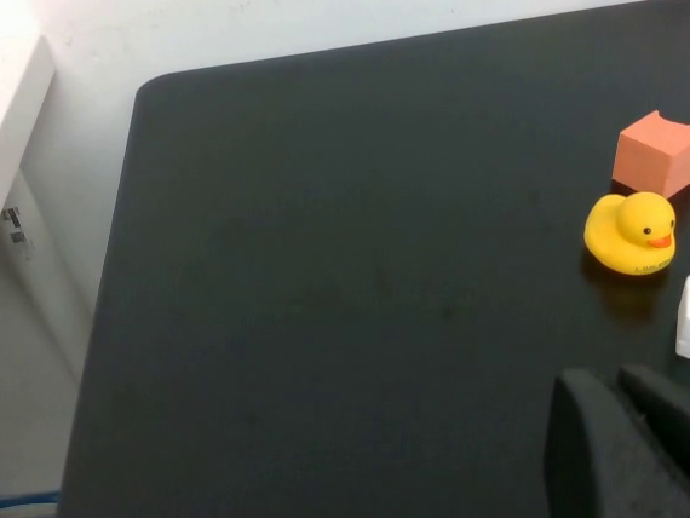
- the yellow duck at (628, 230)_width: 5 centimeters
